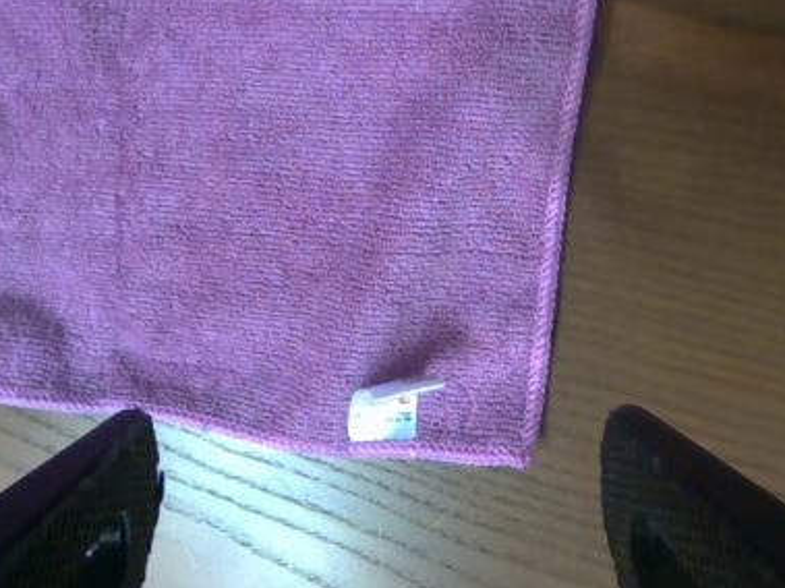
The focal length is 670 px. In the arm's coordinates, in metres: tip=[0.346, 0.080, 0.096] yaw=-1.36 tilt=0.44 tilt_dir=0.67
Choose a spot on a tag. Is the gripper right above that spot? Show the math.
Tag: at (384, 404)
Going straight down, the gripper lands at: (445, 319)
Gap right in the picture ≈ -0.018 m
Gap up in the picture ≈ -0.025 m
Picture right, in the arm's axes = (cos(yaw), sin(yaw)) = (cos(-1.36), sin(-1.36)) = (0.209, -0.978)
Picture up, in the arm's axes = (-sin(yaw), cos(yaw)) = (0.978, 0.209)
Move = gap right × picture right + gap up × picture up = -0.018 × (0.209, -0.978) + (-0.025) × (0.978, 0.209) = (-0.028, 0.012) m
Target = tip + move = (0.346, 0.080) + (-0.028, 0.012) = (0.318, 0.092) m
Length of the move = √((-0.028)² + 0.012²) = 0.030 m
Lined up (within 0.02 m)? 0.030 ≥ 0.02, so no
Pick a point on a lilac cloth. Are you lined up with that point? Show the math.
Lilac cloth: at (154, 96)
Going straight down, the gripper lands at: (445, 319)
Gap right in the picture ≈ -0.093 m
Gap up in the picture ≈ 0.068 m
Picture right, in the arm's axes = (cos(yaw), sin(yaw)) = (cos(-1.36), sin(-1.36)) = (0.209, -0.978)
Picture up, in the arm's axes = (-sin(yaw), cos(yaw)) = (0.978, 0.209)
Move = gap right × picture right + gap up × picture up = -0.093 × (0.209, -0.978) + 0.068 × (0.978, 0.209) = (0.047, 0.105) m
Target = tip + move = (0.346, 0.080) + (0.047, 0.105) = (0.393, 0.185) m
Length of the move = √(0.047² + 0.105²) = 0.115 m
Lined up (within 0.02 m)? 0.115 ≥ 0.02, so no
